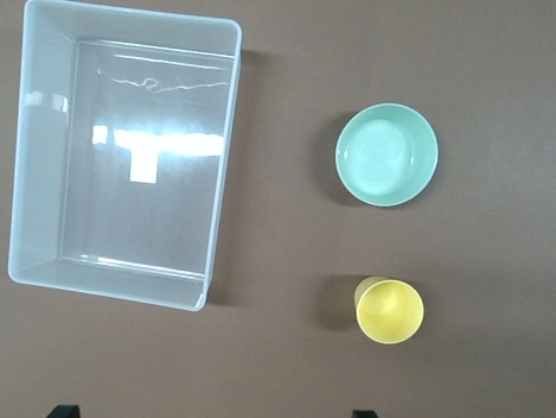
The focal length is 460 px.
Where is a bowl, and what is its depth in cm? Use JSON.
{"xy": [388, 152], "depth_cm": 58.3}
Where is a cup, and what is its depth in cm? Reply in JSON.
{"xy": [388, 304], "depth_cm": 60.1}
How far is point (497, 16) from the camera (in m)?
0.552
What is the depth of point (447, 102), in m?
0.571
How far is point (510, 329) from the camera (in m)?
0.606
